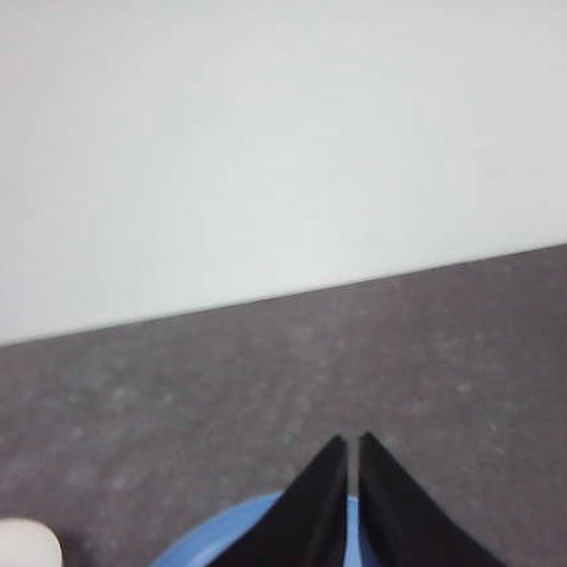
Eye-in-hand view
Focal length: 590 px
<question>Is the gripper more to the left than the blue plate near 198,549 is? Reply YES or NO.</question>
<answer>NO</answer>
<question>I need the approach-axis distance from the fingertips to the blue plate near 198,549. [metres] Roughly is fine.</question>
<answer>0.23 m</answer>
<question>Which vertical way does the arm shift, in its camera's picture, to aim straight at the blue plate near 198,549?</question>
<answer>down</answer>
